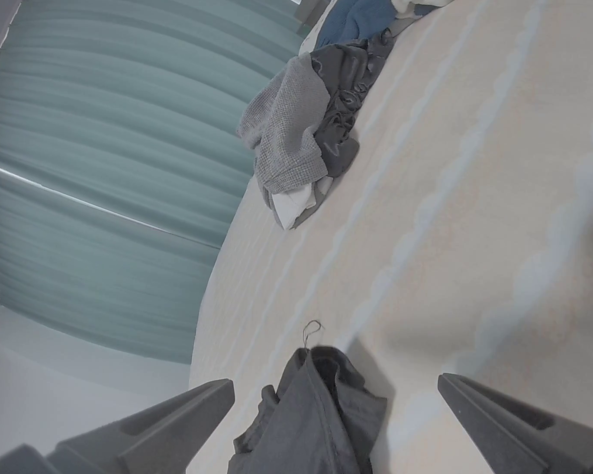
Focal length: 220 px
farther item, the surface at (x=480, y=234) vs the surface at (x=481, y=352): The surface at (x=480, y=234).
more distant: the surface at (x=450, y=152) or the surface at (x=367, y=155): The surface at (x=367, y=155).
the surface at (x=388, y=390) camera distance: 4.1 inches.
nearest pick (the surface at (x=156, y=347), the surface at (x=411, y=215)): The surface at (x=411, y=215).
